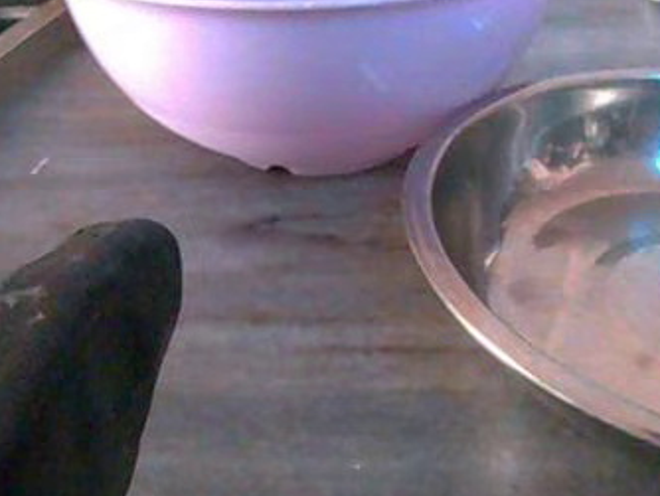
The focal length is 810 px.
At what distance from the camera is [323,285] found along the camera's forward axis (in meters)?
0.187

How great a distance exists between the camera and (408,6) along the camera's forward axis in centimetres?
16.7

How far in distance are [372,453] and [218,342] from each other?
0.144ft

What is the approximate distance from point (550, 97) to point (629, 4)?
166 millimetres

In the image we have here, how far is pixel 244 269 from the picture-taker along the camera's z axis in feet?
0.635

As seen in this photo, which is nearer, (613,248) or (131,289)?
(131,289)

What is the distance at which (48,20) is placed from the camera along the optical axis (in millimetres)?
299

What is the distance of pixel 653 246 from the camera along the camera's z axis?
0.188m

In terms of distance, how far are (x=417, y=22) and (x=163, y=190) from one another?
9.1cm

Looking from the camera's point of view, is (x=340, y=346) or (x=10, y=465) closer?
(x=10, y=465)

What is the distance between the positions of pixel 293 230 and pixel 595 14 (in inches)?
7.75

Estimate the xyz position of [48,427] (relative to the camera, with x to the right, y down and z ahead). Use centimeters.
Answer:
(-2.2, 1.4, 6.6)

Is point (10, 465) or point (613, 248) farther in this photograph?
point (613, 248)

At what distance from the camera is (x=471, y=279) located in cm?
17.0

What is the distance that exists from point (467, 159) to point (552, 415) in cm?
6.6

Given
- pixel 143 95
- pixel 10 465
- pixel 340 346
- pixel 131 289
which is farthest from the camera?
pixel 143 95

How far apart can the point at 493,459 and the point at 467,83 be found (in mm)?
93

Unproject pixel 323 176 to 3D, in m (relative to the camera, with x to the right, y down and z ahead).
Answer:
(-0.002, -0.020, 0.226)

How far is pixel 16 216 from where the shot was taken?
0.218 m

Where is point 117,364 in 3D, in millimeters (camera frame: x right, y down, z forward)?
(-21, 11, 81)

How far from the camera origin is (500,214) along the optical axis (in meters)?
0.191

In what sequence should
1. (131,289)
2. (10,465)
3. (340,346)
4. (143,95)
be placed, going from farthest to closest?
1. (143,95)
2. (340,346)
3. (131,289)
4. (10,465)

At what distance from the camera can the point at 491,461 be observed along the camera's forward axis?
5.63 inches
